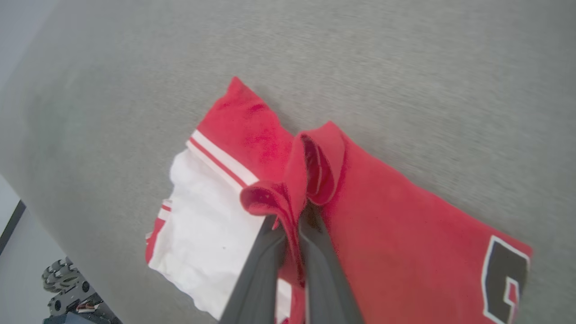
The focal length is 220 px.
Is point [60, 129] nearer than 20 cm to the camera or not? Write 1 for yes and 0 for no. 0
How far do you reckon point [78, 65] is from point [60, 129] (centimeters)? 10.7 cm
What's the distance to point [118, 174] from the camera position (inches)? 10.0 in
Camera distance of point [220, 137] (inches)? 7.6 in
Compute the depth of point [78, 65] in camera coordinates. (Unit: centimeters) 33.1 cm
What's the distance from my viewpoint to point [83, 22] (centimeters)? 38.0 cm
